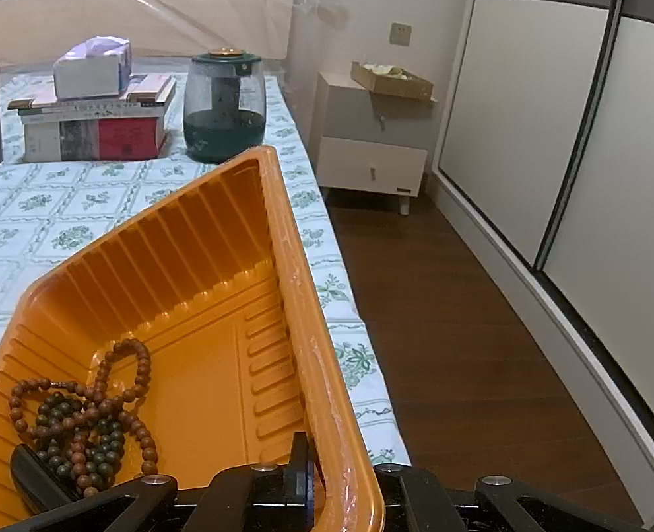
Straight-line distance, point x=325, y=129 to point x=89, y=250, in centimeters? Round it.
145 cm
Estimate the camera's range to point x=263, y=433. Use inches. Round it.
8 in
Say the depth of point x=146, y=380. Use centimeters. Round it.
27 cm
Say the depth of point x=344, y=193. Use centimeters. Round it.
189 cm
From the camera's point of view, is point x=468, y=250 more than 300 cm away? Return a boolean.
false
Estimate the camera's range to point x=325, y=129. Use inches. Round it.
66 in
